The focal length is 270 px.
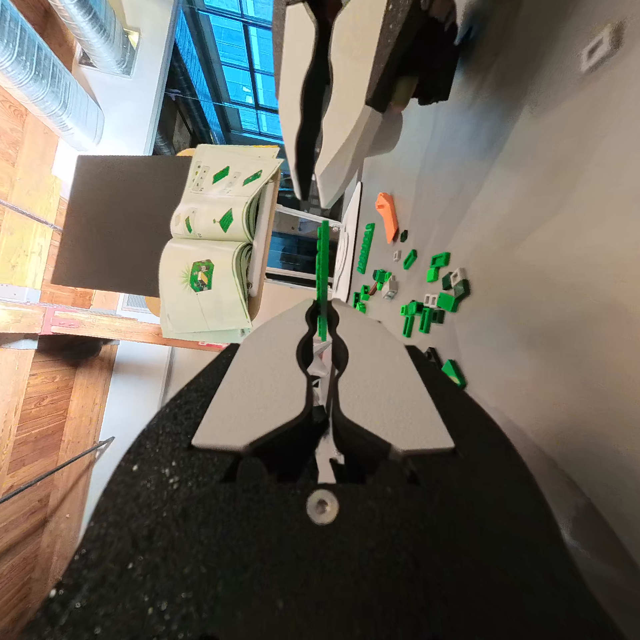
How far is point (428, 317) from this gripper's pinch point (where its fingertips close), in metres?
0.070

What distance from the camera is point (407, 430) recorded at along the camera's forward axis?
0.067 metres

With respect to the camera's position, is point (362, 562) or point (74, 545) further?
point (74, 545)

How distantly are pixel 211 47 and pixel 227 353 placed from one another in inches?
241.55

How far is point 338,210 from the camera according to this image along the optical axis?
142.45 inches

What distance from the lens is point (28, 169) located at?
95.29 inches

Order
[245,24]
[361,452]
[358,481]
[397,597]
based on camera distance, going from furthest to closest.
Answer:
[245,24] > [358,481] > [361,452] > [397,597]

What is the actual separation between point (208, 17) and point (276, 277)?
15.671 feet

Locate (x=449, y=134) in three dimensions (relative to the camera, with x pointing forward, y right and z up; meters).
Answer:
(0.179, 0.086, 0.123)

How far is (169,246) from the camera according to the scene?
1.619ft

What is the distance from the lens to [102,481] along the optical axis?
11.461 ft

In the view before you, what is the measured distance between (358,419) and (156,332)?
9.401 ft

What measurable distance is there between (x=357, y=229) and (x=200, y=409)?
414 millimetres

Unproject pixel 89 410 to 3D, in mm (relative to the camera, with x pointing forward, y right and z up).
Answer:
(3438, -2952, -1159)

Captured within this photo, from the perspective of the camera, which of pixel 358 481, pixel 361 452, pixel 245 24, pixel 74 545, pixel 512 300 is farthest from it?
pixel 245 24

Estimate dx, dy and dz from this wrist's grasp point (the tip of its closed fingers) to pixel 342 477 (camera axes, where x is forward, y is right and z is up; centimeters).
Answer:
(14.5, 2.3, -17.9)

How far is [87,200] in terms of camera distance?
1.844 ft

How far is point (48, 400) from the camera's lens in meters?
3.099

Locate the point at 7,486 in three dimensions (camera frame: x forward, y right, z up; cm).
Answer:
(277.1, -322.5, -171.5)

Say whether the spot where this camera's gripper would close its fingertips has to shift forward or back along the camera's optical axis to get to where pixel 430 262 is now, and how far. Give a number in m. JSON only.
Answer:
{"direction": "forward", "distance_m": 0.036}

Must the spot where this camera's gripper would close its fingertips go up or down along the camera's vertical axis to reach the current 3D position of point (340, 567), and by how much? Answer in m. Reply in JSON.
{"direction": "down", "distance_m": 0.048}

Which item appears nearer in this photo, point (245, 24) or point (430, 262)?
point (430, 262)

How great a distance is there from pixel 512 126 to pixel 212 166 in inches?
20.86

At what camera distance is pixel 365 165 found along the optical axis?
0.446 meters

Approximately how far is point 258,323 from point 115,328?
68.82 inches

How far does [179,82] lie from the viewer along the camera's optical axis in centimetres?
376.3

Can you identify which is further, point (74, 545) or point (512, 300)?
point (74, 545)
